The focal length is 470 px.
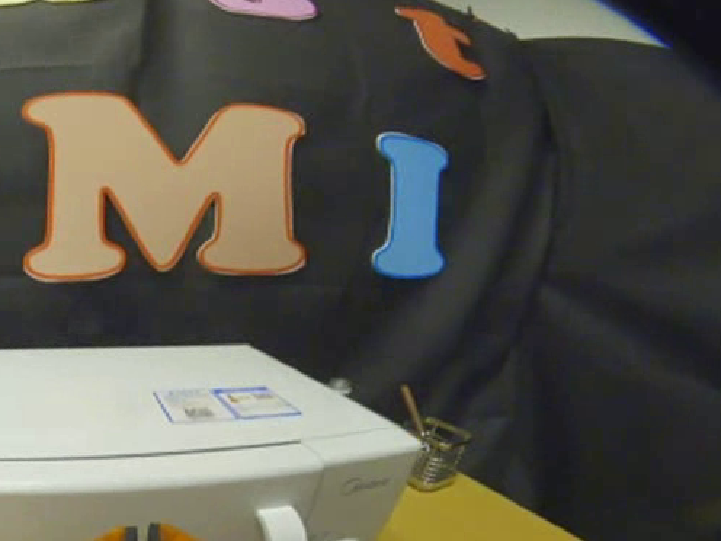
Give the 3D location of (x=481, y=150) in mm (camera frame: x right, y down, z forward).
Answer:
(237, -239, 793)

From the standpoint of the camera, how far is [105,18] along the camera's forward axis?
466 mm

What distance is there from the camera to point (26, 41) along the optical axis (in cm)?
40.4

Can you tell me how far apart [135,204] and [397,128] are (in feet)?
1.352

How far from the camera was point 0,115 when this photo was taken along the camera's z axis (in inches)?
15.58

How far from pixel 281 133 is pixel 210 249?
0.202 m

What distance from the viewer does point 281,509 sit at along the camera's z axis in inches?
8.03

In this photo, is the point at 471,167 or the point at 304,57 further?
the point at 471,167

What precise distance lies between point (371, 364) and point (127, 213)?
44.4 cm

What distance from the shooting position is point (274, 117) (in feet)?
1.905

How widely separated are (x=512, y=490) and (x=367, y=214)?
74.0 cm

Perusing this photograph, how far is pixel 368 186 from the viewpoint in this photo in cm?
67.3

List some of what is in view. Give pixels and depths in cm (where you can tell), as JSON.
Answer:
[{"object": "small cup", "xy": [436, 448], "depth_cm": 62.7}, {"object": "white microwave", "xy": [22, 477]}]

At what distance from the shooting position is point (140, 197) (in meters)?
0.498

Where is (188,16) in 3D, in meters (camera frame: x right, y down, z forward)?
(-0.175, -0.405, 0.528)

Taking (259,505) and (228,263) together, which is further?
(228,263)

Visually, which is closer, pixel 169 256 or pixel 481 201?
pixel 169 256

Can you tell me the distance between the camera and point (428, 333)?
30.11 inches
